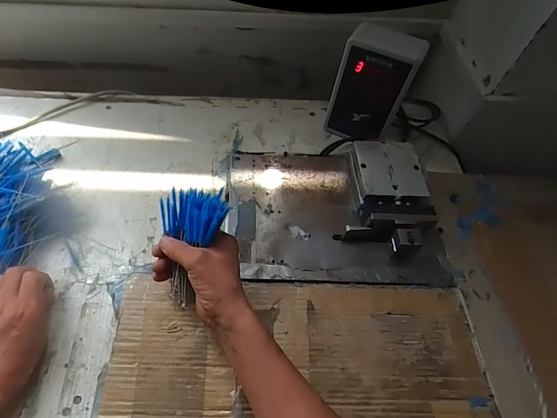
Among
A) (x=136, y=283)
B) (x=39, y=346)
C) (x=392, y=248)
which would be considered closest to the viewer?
(x=39, y=346)

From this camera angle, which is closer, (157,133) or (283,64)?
(157,133)

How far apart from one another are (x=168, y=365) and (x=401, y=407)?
0.27 m

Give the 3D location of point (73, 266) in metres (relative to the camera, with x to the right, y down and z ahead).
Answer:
(-0.284, 0.080, 0.448)

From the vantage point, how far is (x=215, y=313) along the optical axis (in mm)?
362

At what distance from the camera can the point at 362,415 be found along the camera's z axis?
0.40 m

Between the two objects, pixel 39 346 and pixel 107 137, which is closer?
pixel 39 346

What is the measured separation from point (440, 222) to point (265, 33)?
0.48 meters

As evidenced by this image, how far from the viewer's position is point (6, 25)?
0.62 meters

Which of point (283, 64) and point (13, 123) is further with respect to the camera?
point (283, 64)

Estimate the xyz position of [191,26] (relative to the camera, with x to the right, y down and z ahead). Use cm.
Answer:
(-17.4, -36.0, 66.3)

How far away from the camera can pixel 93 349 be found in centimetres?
39.6

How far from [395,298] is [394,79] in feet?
1.03

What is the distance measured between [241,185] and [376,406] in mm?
343

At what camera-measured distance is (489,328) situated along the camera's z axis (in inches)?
18.47

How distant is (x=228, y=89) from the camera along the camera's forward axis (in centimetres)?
80.9

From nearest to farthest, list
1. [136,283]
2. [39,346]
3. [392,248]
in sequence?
[39,346] → [136,283] → [392,248]

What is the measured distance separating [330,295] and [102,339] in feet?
0.97

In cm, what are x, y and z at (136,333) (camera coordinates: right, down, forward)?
(-17.8, 15.5, 41.1)

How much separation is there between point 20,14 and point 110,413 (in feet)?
2.38

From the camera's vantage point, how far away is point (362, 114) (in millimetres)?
599

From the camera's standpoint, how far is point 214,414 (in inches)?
14.83

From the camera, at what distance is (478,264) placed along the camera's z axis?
1.760 feet
